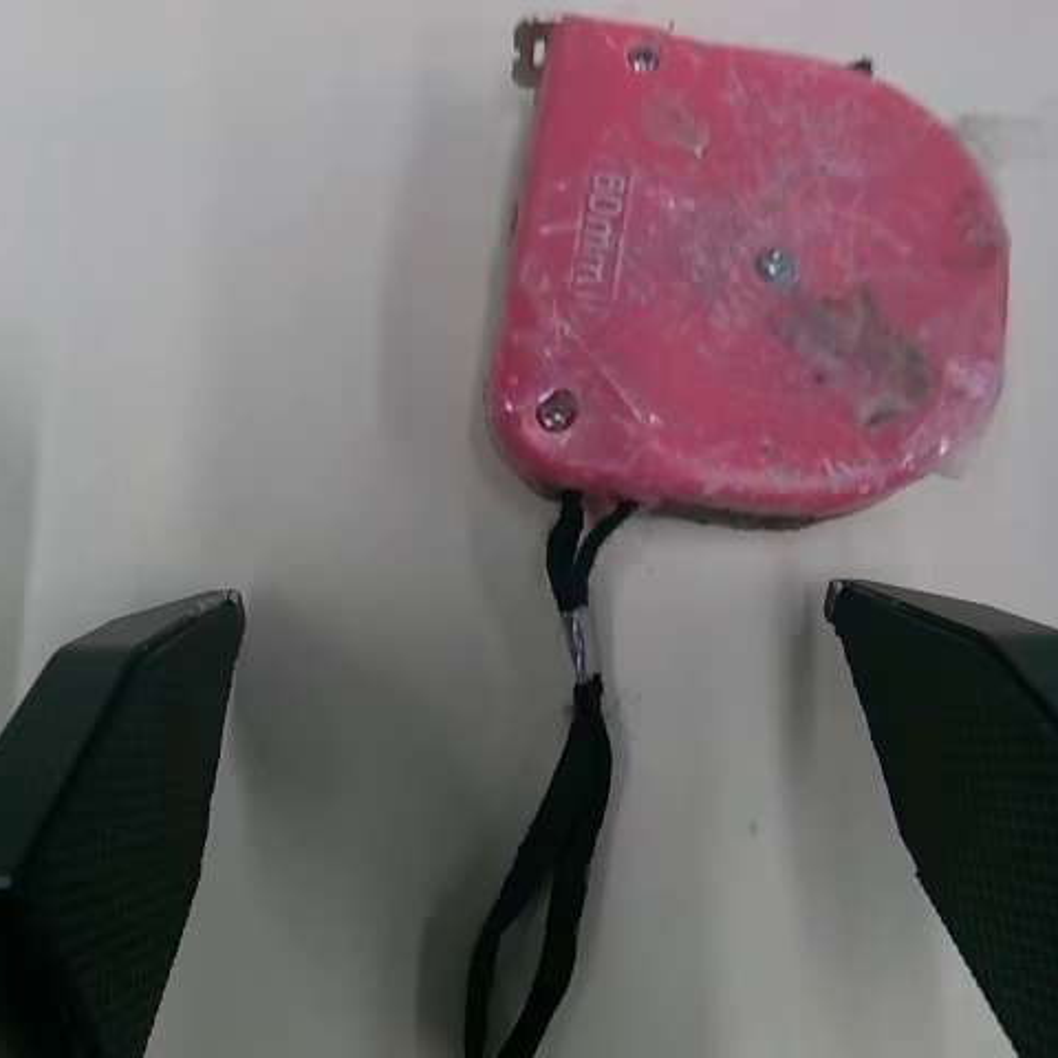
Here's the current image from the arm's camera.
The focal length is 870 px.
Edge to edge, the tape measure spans 6.0 cm.
